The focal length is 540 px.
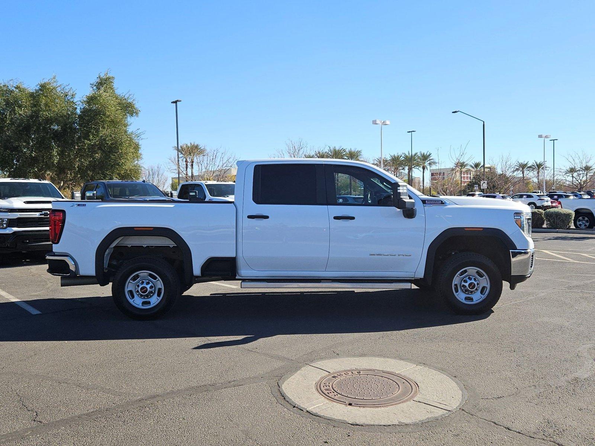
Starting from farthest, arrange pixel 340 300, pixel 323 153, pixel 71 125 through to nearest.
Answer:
pixel 323 153
pixel 71 125
pixel 340 300

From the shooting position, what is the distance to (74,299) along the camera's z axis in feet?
27.0

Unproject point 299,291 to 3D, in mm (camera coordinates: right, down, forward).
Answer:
(33, 1122, 8766)

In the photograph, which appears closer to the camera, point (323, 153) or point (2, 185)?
point (2, 185)

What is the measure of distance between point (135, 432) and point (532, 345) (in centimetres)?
409

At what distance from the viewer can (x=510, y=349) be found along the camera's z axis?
18.1 feet

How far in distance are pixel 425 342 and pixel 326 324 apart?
1.31 metres

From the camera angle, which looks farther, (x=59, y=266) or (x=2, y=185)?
(x=2, y=185)

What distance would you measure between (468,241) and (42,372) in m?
5.27

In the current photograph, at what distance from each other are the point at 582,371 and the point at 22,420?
4662mm

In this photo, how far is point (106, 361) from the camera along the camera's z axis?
5211 mm

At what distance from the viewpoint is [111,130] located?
30.5 metres

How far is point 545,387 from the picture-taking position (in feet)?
14.7

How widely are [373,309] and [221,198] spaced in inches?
373

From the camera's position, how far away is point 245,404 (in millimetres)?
4156

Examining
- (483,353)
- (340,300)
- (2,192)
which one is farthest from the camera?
(2,192)

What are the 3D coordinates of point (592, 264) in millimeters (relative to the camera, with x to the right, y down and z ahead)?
(6400, 898, 11609)

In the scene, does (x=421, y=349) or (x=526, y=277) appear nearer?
(x=421, y=349)

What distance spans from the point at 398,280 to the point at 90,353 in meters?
3.75

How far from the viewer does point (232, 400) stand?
13.9ft

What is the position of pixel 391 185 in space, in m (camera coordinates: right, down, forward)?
(1.20, -0.48, 6.88)

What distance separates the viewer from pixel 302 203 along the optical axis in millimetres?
6828

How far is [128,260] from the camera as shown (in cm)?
695
